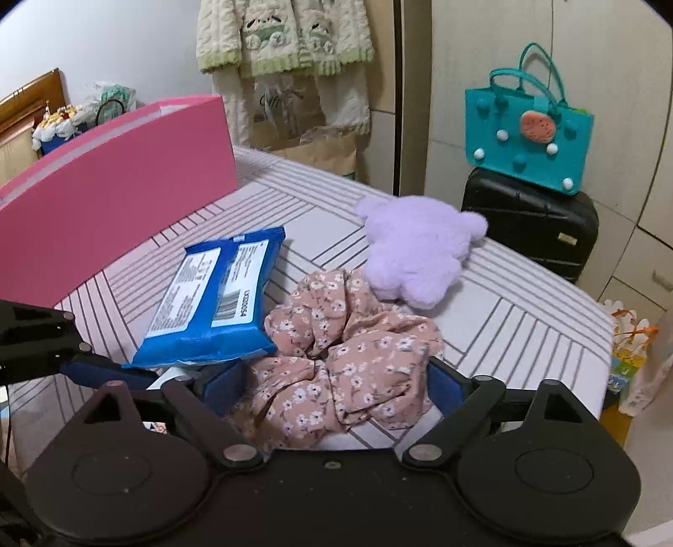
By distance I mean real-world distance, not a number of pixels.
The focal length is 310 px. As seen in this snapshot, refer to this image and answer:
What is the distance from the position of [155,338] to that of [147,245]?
158 millimetres

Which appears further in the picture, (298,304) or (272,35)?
(272,35)

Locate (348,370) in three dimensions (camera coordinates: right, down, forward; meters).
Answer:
(0.007, 0.033, 0.130)

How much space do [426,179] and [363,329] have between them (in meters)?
0.955

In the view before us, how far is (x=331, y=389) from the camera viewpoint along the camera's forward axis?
13.1 centimetres

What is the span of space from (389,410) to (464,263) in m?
0.140

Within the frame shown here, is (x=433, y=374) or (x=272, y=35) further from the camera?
(x=272, y=35)

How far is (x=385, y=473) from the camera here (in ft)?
0.167

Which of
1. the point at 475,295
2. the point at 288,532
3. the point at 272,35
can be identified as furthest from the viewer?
the point at 272,35

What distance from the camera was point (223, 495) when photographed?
4.3 cm

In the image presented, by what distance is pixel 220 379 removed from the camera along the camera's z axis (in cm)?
10.2

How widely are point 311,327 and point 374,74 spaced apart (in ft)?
3.795

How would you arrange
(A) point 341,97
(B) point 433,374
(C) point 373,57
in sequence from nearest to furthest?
(B) point 433,374 < (C) point 373,57 < (A) point 341,97

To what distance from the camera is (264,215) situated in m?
0.281

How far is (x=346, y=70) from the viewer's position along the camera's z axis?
2.952 ft

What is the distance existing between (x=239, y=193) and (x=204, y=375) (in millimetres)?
263

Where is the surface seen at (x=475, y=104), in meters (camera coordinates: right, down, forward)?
(0.323, -0.421, 0.556)

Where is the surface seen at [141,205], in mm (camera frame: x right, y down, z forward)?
(-177, -81, 247)

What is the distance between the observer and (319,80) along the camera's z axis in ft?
3.113

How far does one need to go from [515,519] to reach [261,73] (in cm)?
100.1

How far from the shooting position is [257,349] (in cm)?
13.1

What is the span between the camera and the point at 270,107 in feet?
4.076

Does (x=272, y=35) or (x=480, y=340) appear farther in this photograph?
(x=272, y=35)
